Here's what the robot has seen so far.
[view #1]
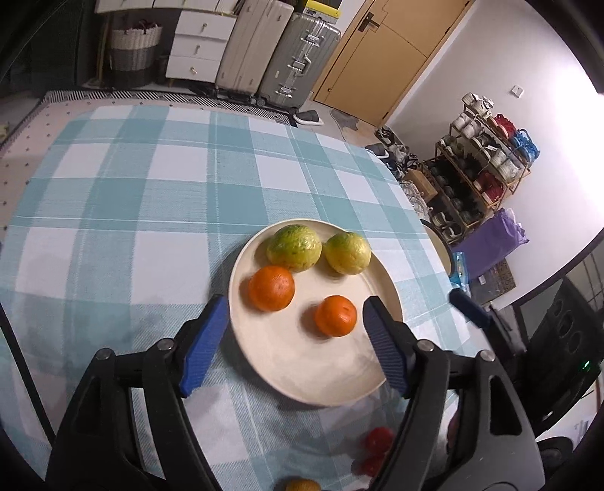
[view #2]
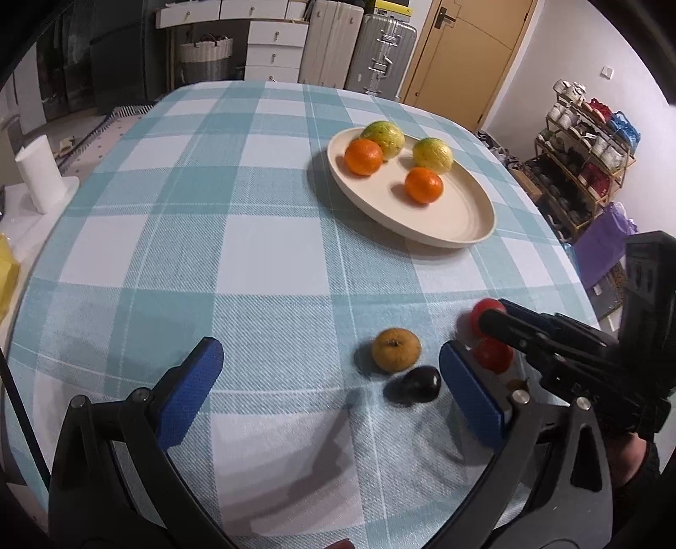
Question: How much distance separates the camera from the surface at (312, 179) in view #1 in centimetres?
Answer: 42.1 centimeters

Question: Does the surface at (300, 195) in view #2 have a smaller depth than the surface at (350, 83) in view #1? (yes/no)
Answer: Yes

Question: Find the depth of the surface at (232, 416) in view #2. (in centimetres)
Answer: 13.5 centimeters

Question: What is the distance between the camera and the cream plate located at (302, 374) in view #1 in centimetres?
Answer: 21.3 centimeters

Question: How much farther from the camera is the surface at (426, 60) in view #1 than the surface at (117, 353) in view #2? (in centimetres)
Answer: 165.3 centimeters

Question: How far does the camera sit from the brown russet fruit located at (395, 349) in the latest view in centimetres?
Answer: 15.8 centimeters

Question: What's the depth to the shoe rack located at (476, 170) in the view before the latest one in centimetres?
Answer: 143.9 centimeters

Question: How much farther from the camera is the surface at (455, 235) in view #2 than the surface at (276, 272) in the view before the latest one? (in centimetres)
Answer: 4.7 centimeters

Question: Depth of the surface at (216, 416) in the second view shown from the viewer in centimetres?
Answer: 13.2 centimeters

